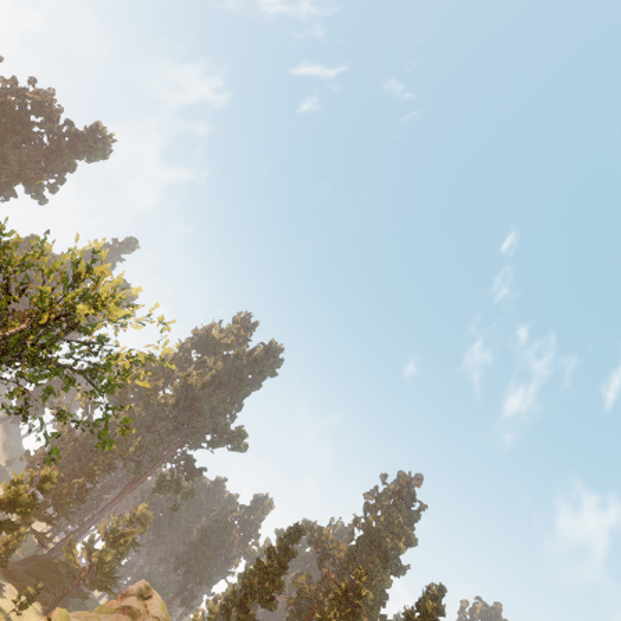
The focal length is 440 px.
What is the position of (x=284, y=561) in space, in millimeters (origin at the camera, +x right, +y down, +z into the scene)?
(-3567, 27815, 54402)

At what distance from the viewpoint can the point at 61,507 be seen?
6756 centimetres

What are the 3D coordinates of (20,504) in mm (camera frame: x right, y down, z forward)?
(-29346, 18944, 44932)

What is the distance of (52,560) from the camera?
218 ft

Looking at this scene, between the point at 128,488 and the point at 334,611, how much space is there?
4379 cm

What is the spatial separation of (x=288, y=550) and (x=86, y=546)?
31.0 m

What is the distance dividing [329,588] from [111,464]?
3778 centimetres

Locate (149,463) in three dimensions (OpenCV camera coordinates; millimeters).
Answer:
(-29289, 26222, 80763)

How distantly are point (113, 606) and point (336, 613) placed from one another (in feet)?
74.3

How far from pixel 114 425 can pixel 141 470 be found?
9.02 metres

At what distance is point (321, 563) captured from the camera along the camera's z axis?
243 feet

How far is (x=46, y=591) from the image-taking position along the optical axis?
65029 mm

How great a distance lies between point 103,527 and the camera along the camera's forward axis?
218 feet

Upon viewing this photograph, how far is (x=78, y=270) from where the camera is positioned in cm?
2497

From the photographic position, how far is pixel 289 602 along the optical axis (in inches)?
2653

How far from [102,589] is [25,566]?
13314 millimetres

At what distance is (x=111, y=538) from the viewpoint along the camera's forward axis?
207ft

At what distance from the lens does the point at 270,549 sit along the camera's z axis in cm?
5436
